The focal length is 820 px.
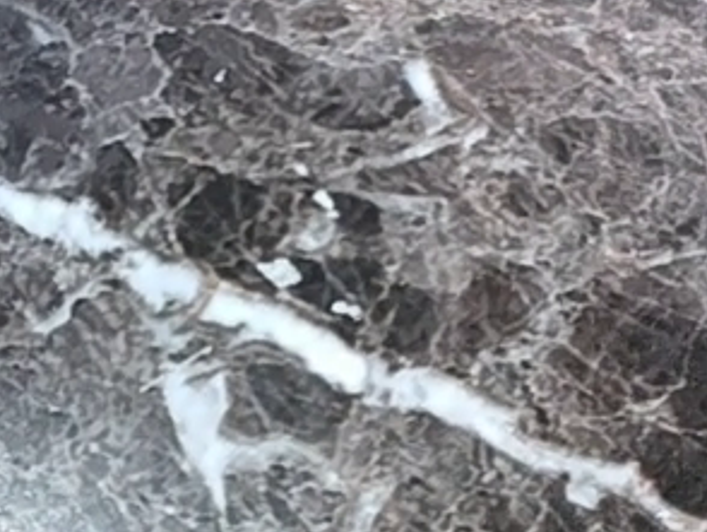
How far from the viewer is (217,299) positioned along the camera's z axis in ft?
0.36

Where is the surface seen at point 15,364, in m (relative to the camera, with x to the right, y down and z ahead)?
(-0.049, 0.014, 0.111)

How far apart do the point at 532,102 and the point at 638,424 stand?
0.05m

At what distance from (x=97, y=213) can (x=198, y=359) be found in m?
0.03

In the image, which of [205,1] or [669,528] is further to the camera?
[205,1]

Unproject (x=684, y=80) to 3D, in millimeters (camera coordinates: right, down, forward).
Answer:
(48, -26, 111)

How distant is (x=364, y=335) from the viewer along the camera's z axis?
0.11 meters

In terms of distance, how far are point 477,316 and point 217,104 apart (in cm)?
4.8

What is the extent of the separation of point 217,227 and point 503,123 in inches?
1.66

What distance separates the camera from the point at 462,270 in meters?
0.11

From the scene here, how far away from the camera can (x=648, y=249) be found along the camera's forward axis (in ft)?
0.35

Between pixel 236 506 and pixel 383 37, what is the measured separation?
69mm

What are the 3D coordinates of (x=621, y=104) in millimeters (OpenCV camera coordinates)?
(38, -22, 111)

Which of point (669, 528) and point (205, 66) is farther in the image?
point (205, 66)

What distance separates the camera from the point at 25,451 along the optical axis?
10.8cm

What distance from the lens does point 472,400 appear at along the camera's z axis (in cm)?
10.4

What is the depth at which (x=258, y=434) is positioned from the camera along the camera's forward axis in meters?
0.11

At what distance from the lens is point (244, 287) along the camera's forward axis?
0.363 feet

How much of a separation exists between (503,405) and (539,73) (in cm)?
4.6

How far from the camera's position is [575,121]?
0.11 m
